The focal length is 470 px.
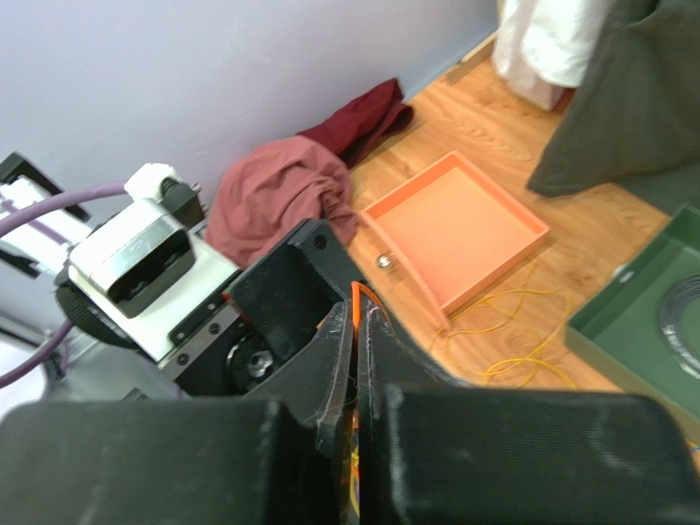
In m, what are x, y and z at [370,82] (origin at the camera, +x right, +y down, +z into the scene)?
(0.035, -0.303, 0.787)

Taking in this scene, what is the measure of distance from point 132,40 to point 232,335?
0.493m

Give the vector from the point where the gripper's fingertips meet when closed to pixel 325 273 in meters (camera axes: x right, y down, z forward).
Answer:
(-0.013, -0.011, 0.085)

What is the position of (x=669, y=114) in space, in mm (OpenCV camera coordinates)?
(310, -143, 448)

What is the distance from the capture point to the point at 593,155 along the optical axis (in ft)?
1.657

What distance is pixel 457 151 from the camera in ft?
2.274

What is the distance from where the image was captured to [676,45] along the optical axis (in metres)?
0.368

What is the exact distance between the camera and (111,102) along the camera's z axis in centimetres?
58.8

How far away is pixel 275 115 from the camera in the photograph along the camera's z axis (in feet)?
2.383

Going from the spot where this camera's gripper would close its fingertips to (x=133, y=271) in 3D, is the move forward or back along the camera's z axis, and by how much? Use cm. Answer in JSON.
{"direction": "forward", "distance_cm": 3.9}

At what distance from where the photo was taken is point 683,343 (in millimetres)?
464

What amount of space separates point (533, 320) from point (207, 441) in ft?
1.783

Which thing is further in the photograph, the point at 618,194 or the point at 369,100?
the point at 369,100

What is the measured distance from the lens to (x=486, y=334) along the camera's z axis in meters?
0.537

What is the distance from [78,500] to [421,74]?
2.909 ft

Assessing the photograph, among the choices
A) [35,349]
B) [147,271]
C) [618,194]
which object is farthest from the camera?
[35,349]

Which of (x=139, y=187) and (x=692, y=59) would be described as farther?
(x=692, y=59)

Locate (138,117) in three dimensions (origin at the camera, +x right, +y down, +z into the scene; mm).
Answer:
(-277, -191, 616)

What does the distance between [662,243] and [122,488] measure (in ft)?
1.912

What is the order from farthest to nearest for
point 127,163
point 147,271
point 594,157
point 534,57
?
point 127,163
point 594,157
point 534,57
point 147,271

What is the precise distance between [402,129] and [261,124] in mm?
218

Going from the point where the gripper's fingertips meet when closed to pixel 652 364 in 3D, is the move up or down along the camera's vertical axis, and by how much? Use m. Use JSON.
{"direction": "down", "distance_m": 0.086}

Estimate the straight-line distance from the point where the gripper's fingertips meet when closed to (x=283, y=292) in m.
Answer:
0.087

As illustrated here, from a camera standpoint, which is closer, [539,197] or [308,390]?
[308,390]

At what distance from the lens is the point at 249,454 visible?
32mm

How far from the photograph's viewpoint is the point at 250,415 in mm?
34

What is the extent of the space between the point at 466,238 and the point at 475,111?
0.771 ft
